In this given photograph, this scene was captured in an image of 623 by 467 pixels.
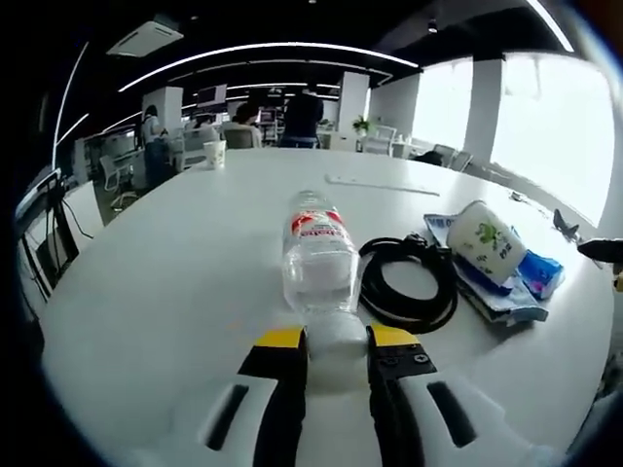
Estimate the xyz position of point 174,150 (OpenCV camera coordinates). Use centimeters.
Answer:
(-247.8, -142.9, 232.7)

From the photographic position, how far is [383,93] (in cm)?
472.6

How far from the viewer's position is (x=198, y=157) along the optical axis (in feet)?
6.933

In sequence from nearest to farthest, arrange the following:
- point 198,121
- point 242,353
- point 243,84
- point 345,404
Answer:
point 345,404 < point 242,353 < point 198,121 < point 243,84

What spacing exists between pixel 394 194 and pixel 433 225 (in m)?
0.158

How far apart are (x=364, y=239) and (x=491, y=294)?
164 mm

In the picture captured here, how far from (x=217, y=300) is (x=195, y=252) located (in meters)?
0.082

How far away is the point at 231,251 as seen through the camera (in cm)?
20.2

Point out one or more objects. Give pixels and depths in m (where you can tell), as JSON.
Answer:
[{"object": "water bottle", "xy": [318, 263]}, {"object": "white bench", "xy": [175, 263], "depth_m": 0.172}]

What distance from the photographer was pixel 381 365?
0.223 feet

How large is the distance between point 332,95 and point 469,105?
13.212ft

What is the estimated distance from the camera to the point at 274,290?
6.48 inches

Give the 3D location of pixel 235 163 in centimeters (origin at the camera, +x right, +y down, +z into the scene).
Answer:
(-30.3, -24.2, 57.0)

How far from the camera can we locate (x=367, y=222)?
28.7cm

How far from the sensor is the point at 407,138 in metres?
3.189

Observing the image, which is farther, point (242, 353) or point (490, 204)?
point (490, 204)

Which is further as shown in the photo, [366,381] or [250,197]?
[250,197]

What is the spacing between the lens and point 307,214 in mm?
169
